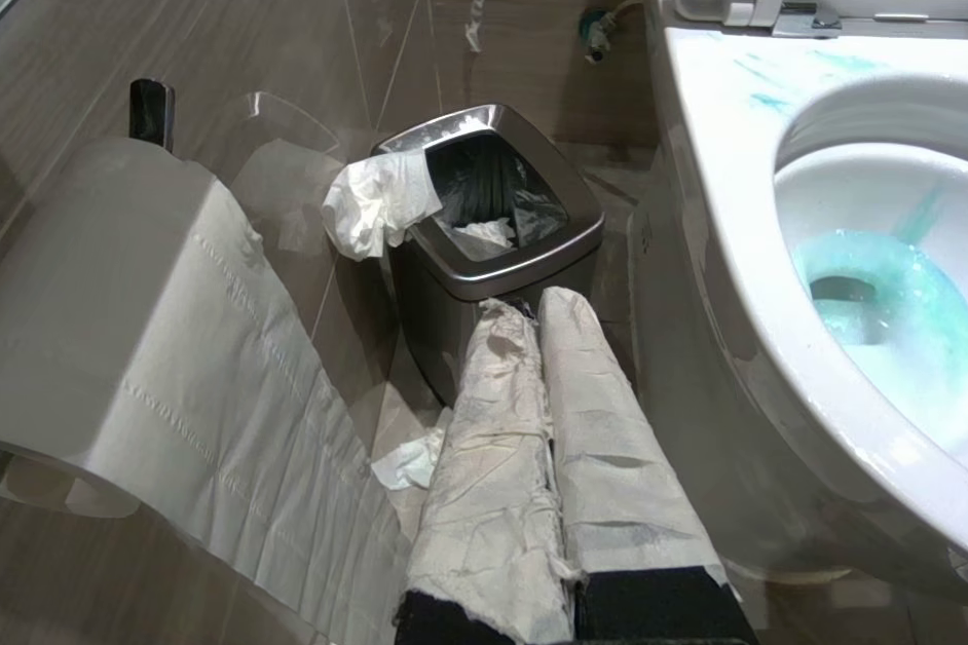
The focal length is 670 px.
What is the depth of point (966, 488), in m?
0.352
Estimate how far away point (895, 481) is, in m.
0.355
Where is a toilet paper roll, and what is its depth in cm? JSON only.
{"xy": [128, 370], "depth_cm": 17.8}
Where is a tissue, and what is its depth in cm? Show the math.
Pixel: (380, 200)
Endpoints: (325, 224), (433, 186)
Apparent size = √((433 - 325)² + (224 - 186)²) = 114 px
Physical size ≈ 10.4 cm
Depth = focal length × physical size / apparent size = 670 × 10.4 / 114 = 61.1 cm
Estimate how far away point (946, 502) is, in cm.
34.8
